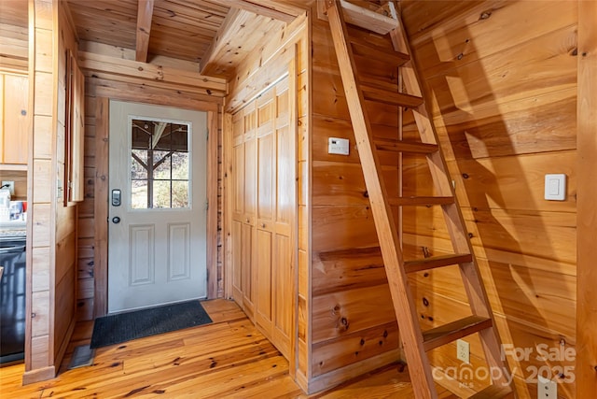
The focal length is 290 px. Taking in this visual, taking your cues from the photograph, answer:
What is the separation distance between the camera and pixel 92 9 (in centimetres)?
219

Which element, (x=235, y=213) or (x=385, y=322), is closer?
(x=385, y=322)

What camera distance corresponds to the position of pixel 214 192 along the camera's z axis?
3.23 meters

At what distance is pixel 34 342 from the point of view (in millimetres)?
1813

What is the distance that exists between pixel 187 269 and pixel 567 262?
3036mm

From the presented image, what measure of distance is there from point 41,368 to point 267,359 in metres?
1.41

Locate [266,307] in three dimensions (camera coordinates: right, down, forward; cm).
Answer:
(-26, 89, 240)

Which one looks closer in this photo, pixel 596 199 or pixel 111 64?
pixel 596 199

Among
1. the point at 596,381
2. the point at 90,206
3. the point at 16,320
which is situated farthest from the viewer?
the point at 90,206

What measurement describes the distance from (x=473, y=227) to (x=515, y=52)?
36.3 inches

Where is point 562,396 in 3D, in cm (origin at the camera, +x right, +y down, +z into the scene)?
(119, 89, 132)

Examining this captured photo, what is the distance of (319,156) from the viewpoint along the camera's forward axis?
1769 mm

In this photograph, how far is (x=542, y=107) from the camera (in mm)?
1368

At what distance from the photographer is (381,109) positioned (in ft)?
6.68

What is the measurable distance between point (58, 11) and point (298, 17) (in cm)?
152

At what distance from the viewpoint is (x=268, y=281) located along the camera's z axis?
2369mm

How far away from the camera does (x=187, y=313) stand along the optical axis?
283 cm

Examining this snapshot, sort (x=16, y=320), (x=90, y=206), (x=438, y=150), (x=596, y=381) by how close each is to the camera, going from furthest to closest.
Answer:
(x=90, y=206) > (x=16, y=320) > (x=438, y=150) > (x=596, y=381)

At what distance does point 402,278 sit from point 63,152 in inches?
90.6

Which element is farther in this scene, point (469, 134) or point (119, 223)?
point (119, 223)

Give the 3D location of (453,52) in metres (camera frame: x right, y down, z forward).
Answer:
(0.94, -0.88, 1.76)

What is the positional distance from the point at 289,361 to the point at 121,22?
113 inches

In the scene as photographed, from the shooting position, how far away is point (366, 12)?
1.77 meters
